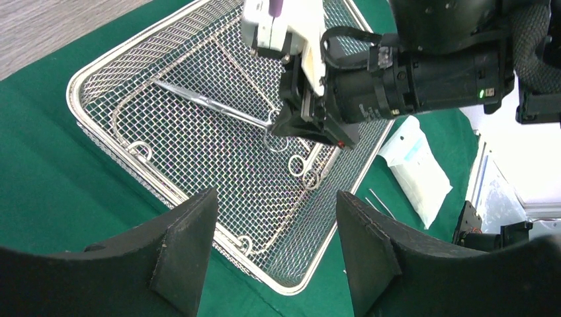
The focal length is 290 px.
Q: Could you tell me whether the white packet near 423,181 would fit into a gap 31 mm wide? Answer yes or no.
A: no
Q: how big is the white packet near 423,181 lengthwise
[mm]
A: 150 mm
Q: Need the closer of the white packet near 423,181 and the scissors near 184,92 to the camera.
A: the scissors
